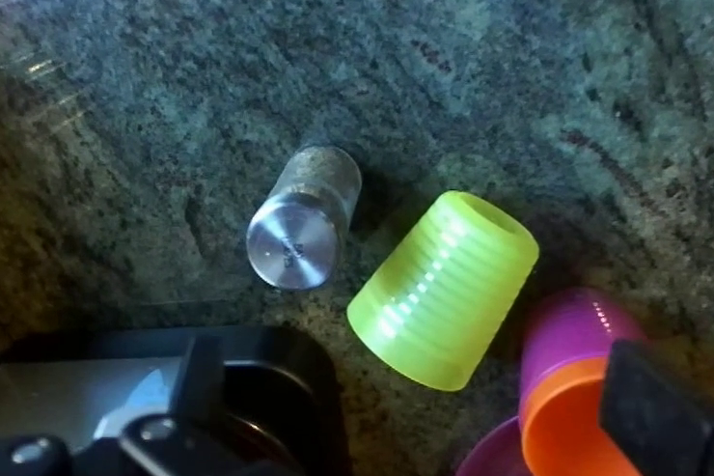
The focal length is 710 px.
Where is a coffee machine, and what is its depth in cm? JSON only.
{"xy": [30, 408], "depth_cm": 41.7}
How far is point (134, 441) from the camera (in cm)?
11.1
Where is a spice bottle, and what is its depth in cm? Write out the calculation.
Location: (310, 210)
Endpoints: (263, 202), (349, 232)
Apparent span = √((349 − 263)² + (232 − 202)²) = 91 px
Real span ≈ 4.1 cm
Depth = focal length × real span ÷ apparent span = 710 × 4.1 ÷ 91 = 32.0 cm
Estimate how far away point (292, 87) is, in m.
0.383
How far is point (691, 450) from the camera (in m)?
0.125
